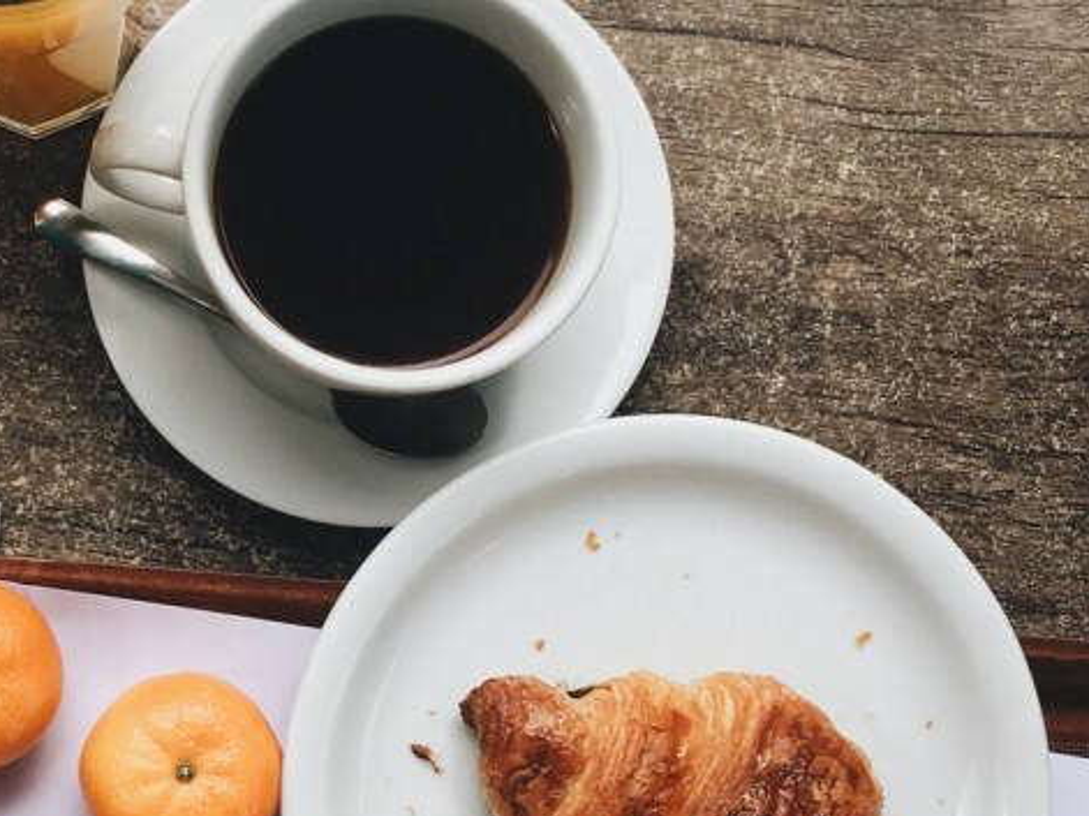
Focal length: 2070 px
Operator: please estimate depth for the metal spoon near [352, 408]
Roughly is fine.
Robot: It's about 22 inches away.
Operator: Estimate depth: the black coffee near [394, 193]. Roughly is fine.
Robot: 21 inches from the camera.
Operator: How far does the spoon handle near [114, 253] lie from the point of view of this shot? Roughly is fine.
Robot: The spoon handle near [114, 253] sits about 22 inches away.
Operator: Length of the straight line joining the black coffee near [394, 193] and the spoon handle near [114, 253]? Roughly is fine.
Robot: It comes to 3 inches.
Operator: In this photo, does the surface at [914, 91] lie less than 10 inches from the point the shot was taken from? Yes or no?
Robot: No
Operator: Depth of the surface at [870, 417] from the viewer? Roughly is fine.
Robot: Close to 23 inches.
